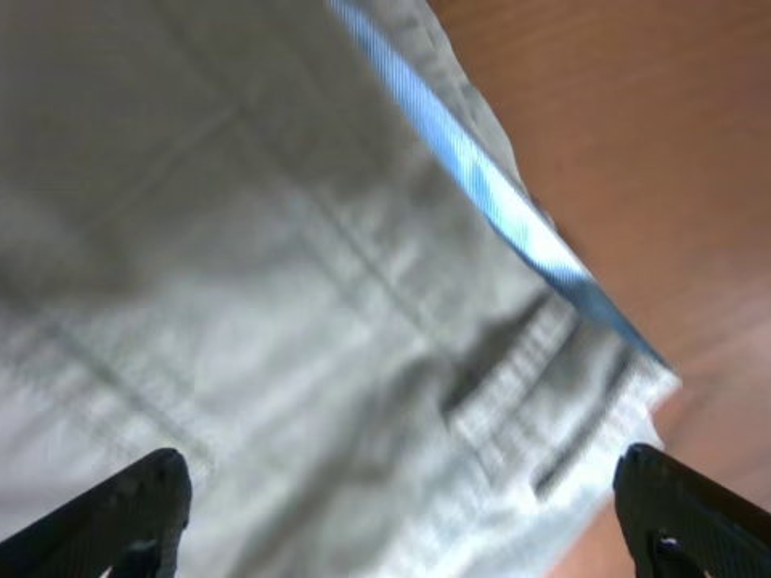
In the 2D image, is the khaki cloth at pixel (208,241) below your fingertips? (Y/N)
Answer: N
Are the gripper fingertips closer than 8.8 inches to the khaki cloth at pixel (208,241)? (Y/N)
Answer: Y
